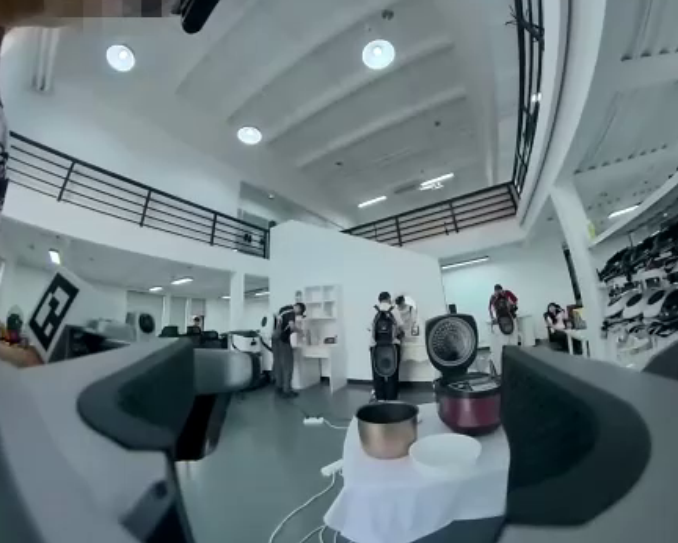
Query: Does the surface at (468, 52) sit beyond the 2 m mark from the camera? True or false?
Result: True
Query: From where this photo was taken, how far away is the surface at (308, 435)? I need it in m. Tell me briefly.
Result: It's about 2.35 m away.
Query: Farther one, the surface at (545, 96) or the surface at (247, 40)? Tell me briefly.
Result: Probably the surface at (247, 40).
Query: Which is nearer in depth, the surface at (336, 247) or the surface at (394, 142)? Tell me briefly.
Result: The surface at (336, 247).
